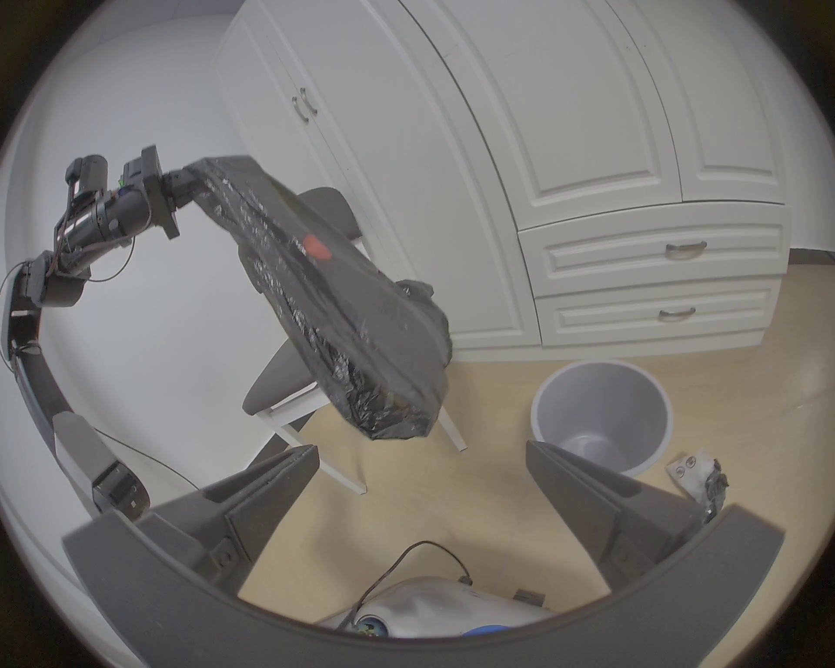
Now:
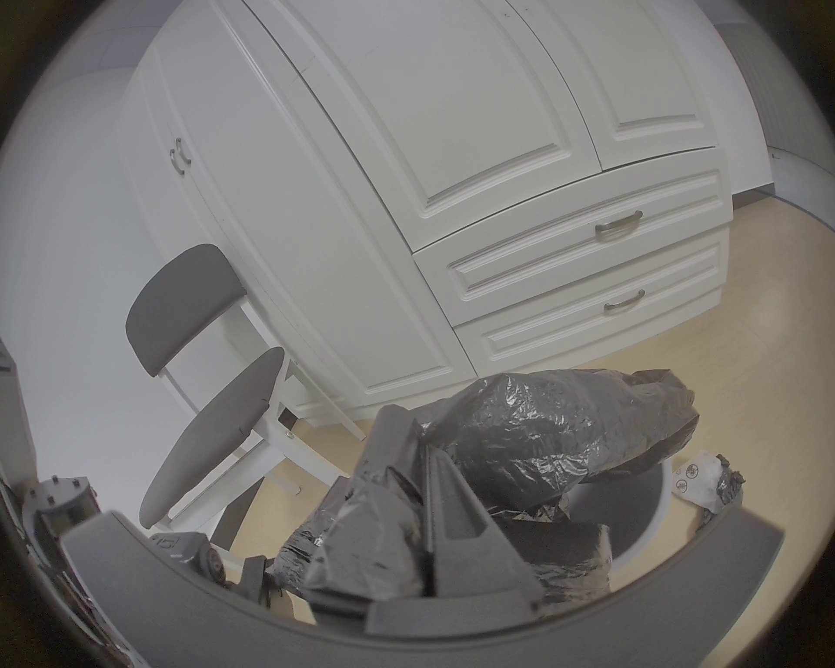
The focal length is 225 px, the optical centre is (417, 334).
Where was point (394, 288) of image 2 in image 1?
[495, 256]
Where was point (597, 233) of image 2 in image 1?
[667, 251]
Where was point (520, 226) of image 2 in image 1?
[608, 230]
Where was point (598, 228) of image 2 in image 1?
[668, 247]
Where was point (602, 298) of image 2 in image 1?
[660, 304]
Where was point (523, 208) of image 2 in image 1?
[613, 216]
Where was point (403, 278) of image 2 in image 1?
[504, 249]
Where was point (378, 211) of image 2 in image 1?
[497, 191]
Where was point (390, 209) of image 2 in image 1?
[507, 192]
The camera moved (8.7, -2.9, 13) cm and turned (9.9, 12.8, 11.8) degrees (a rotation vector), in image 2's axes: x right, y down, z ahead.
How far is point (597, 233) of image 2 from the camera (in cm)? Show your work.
Match in image 1: (667, 251)
Lens distortion: too large to triangulate
Depth by eye: about 33.1 cm
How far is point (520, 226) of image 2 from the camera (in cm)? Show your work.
Match in image 1: (608, 230)
Lens distortion: too large to triangulate
Depth by eye: about 35.9 cm
